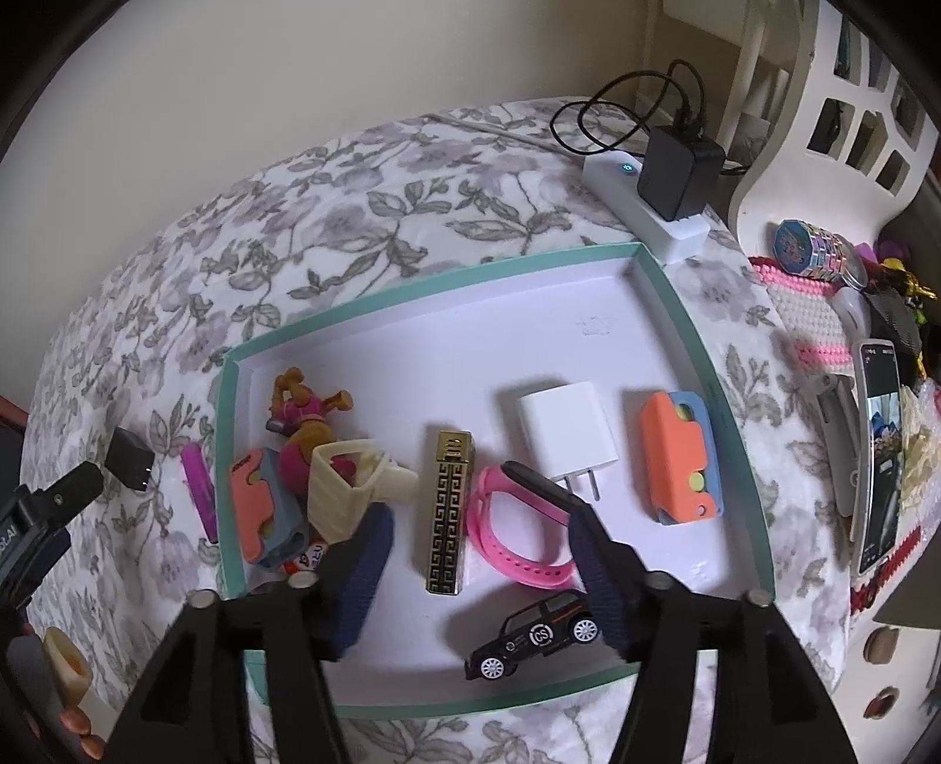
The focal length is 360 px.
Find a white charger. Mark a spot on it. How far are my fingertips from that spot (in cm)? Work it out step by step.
Where the fingertips would meet: at (480, 514), depth ≈ 12.9 cm
White charger: at (567, 432), depth ≈ 16.8 cm
Forward = object depth - fingertip depth = 16.8 - 12.9 = 3.9 cm
Right of the fingertips ≈ 4.2 cm
Down from the fingertips ≈ -2.8 cm
Distance = sqrt(forward^2 + right^2 + down^2) = sqrt(3.9^2 + 4.2^2 + (-2.8)^2) = 6.4 cm
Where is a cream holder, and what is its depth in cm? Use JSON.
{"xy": [347, 491], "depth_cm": 14.2}
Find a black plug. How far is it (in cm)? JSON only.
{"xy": [676, 170], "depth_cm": 16.9}
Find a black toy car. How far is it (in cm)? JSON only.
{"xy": [532, 635], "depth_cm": 13.8}
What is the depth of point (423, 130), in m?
0.325
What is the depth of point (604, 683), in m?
0.126
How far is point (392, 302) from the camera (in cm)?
21.5
